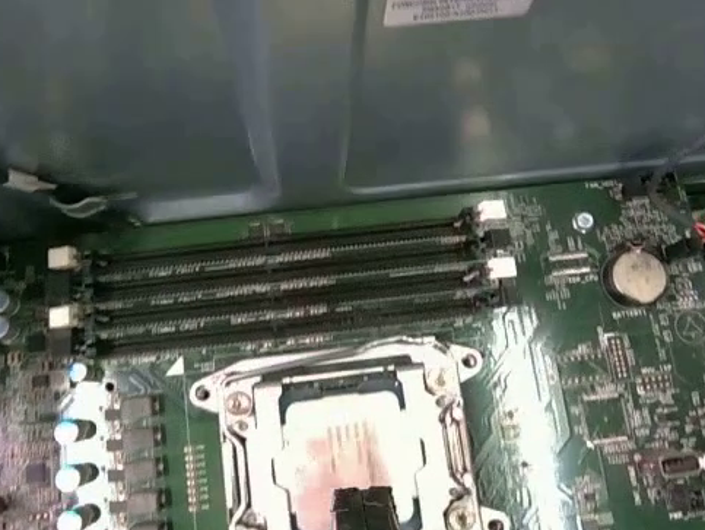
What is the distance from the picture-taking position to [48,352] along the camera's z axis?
0.655 feet

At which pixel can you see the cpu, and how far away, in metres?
(352, 451), 0.192 metres

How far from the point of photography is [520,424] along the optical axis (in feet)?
0.67

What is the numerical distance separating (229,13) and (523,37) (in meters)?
0.07

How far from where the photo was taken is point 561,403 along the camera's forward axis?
0.21 m

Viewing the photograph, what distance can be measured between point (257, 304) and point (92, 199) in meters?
0.07

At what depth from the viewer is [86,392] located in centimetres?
19.7

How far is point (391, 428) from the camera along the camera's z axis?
19.4cm

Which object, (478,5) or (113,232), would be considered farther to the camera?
(113,232)

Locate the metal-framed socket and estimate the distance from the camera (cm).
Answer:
[228, 402], 19.5 cm

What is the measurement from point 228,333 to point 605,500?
0.474 ft

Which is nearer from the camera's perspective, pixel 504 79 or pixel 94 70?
pixel 94 70

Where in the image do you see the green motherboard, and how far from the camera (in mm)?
[594,364], 213 mm

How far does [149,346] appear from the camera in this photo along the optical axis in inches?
7.92

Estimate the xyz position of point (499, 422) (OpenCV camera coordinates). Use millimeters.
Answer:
(52, 56, 205)

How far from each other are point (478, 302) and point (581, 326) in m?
0.04

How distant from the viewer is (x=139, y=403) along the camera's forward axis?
19.1 centimetres

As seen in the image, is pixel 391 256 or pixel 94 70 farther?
pixel 391 256

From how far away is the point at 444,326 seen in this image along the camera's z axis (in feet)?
0.69

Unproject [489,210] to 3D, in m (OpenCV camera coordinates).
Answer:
(0.048, -0.019, 0.205)
